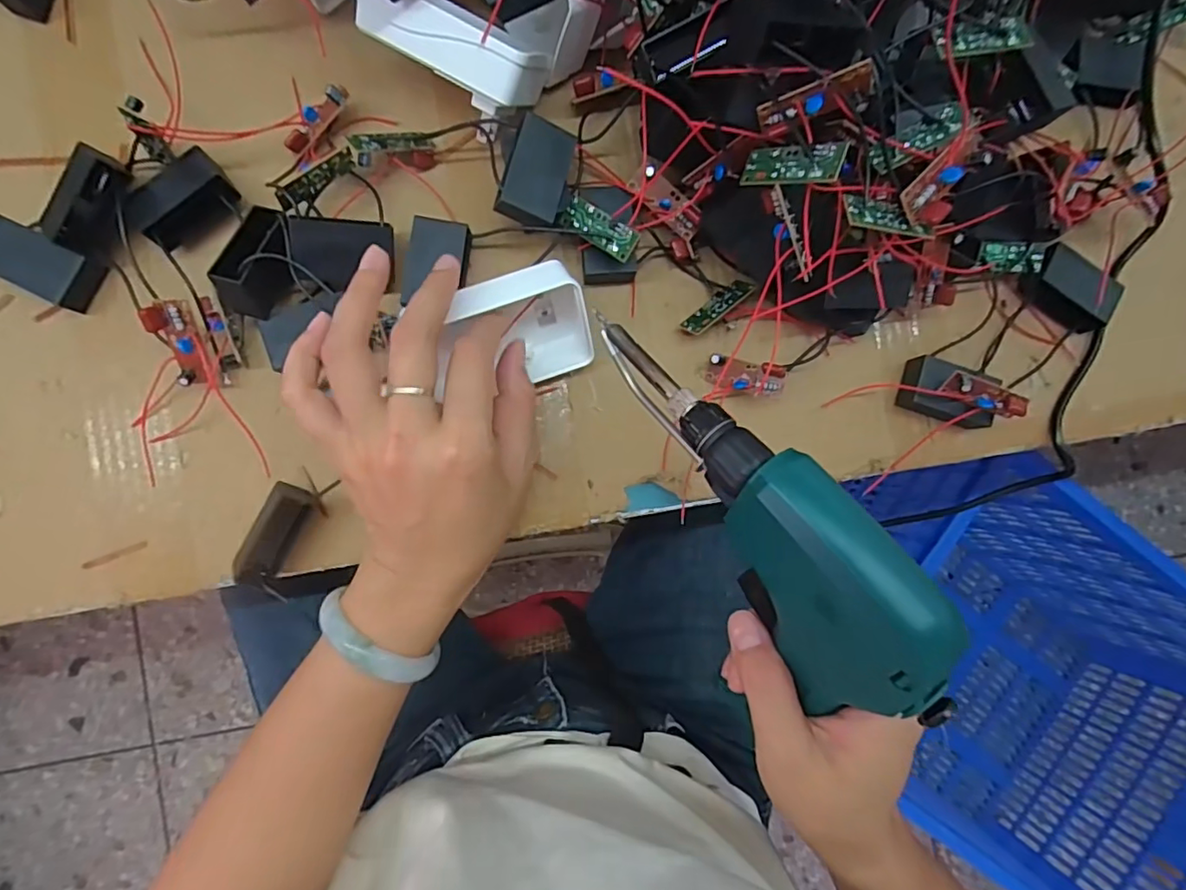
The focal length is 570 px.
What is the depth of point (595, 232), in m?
0.29
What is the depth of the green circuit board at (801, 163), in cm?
24.3
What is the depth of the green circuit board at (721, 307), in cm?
31.7
